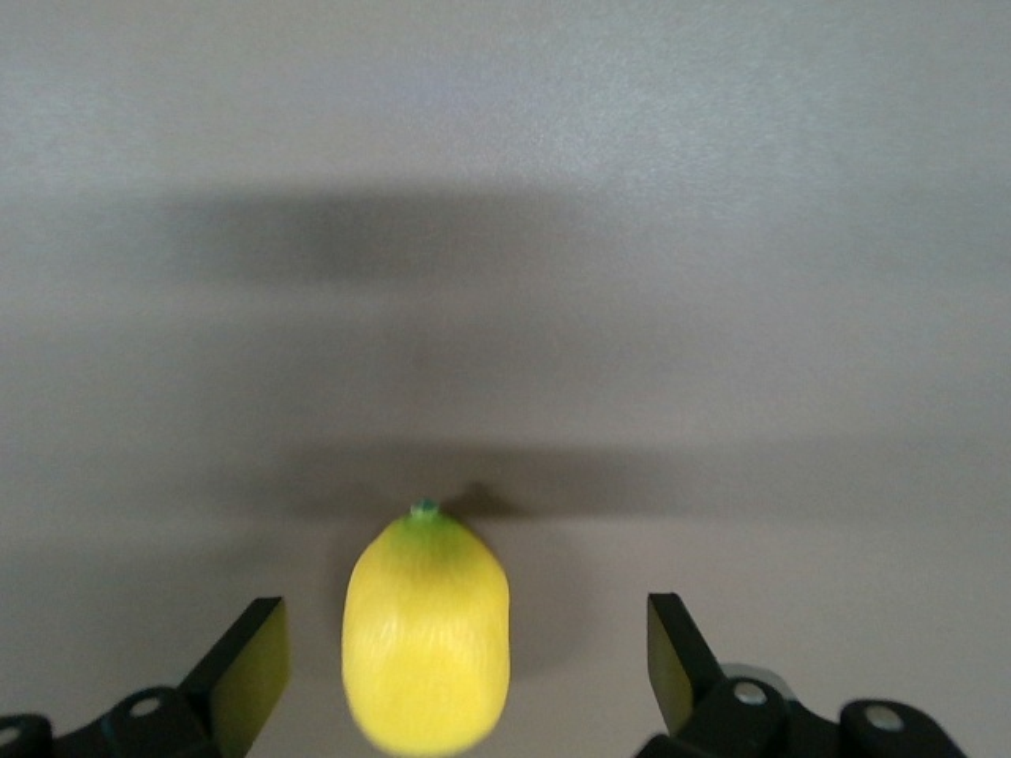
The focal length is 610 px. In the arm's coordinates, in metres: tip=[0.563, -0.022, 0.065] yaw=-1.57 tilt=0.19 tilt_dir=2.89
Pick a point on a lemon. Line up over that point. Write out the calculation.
Lemon: at (427, 608)
Going straight down, the gripper lands at: (487, 486)
Error right in the picture ≈ -0.017 m
Error up in the picture ≈ -0.022 m
Picture right, in the arm's axes = (cos(yaw), sin(yaw)) = (cos(-1.57), sin(-1.57)) = (0.001, -1.000)
Picture up, in the arm's axes = (-sin(yaw), cos(yaw)) = (1.000, 0.001)
Move = error right × picture right + error up × picture up = -0.017 × (0.001, -1.000) + (-0.022) × (1.000, 0.001) = (-0.022, 0.017) m
Goal = tip + move = (0.563, -0.022) + (-0.022, 0.017) = (0.541, -0.005) m
Distance to move = √((-0.022)² + 0.017²) = 0.028 m
Lined up before the move (within 0.02 m)? 0.028 ≥ 0.02, so no
